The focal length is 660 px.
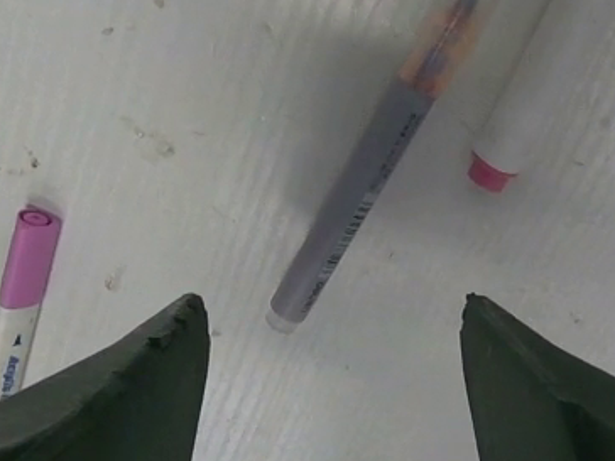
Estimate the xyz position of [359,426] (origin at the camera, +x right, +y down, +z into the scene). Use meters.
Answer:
(0.017, 0.063, 0.210)

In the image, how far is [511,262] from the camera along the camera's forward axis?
18.0 centimetres

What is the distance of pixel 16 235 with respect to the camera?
0.20 meters

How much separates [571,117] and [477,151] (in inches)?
0.98

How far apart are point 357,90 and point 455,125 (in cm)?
2.7

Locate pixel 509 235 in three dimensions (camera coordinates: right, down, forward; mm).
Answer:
(55, 1, 177)

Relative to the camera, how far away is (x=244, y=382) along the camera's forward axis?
8.38 inches

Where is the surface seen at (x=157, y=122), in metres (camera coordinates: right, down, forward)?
(-0.041, -0.030, 0.185)

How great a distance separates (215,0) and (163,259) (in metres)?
0.08

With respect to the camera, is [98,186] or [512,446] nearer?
[512,446]

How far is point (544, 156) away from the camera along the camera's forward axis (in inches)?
6.57

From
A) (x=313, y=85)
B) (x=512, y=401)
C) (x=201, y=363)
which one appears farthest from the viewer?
(x=313, y=85)

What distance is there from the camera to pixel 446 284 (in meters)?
0.19

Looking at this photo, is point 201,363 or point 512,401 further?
point 201,363

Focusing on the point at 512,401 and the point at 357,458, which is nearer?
the point at 512,401

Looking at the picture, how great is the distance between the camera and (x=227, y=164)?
186mm

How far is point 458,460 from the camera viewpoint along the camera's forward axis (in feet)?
0.68

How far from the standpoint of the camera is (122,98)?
0.18 m

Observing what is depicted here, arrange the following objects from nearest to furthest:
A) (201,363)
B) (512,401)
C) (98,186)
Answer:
(512,401) < (201,363) < (98,186)

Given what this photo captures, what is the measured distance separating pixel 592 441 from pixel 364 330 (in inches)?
5.00

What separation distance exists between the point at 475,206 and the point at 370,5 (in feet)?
0.19

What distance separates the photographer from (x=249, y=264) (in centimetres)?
19.6
